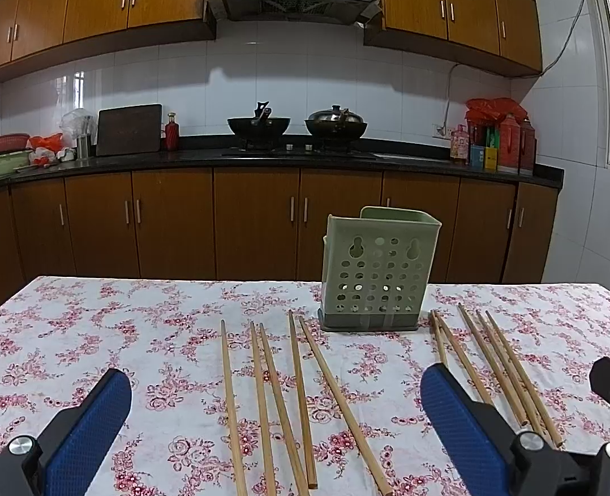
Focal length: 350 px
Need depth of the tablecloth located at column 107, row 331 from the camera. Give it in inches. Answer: Its depth is about 14.4 inches.
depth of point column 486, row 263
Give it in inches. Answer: The camera is 67.6 inches from point column 486, row 263.
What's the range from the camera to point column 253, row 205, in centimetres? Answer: It's roughly 149.7 centimetres from the lens.
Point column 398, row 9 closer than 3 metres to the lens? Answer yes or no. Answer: yes
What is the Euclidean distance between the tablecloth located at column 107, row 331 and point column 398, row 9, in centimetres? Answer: They're about 188.3 centimetres apart.
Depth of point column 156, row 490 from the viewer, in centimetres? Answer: It's 18.2 centimetres away.
